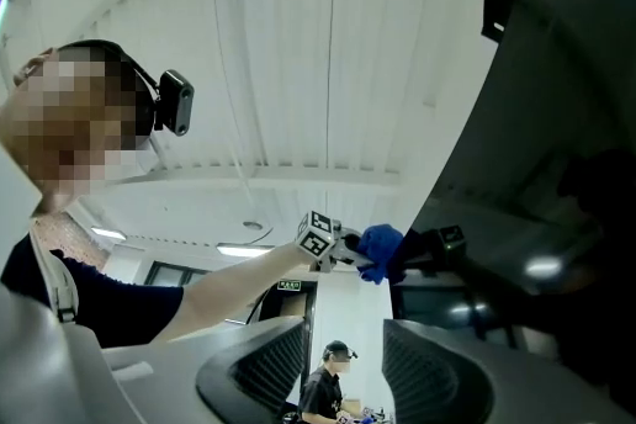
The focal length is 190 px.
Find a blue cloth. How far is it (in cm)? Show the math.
Pixel: (381, 249)
Endpoints: (364, 280), (387, 224)
Size in the image = sqrt((387 - 364)**2 + (280 - 224)**2) = 61 px
True size ~ 14.4 cm
Distance from the camera = focal length * true size / size in the image = 190 * 14.4 / 61 = 44.9 cm
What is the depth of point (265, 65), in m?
0.94
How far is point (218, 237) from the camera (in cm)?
253.7
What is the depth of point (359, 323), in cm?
243.0
